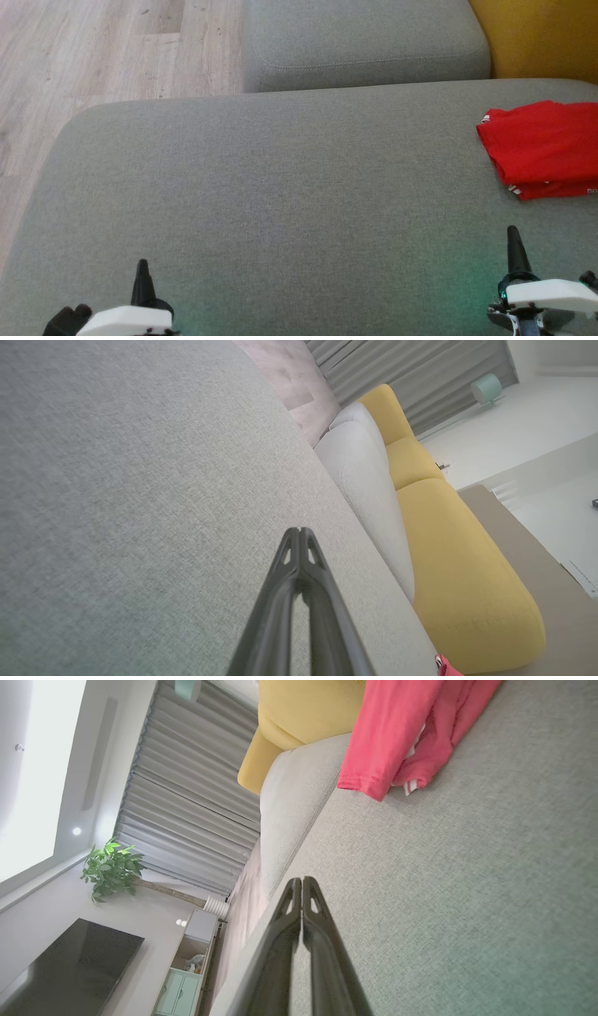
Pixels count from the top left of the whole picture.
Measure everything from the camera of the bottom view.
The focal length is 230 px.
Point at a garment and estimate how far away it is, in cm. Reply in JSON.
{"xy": [397, 731], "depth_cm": 18.7}
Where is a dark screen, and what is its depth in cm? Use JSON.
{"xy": [70, 965], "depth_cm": 202.0}
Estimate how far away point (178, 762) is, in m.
3.318
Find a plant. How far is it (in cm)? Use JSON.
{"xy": [109, 867], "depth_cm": 291.4}
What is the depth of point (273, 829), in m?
0.811
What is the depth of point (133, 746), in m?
3.098
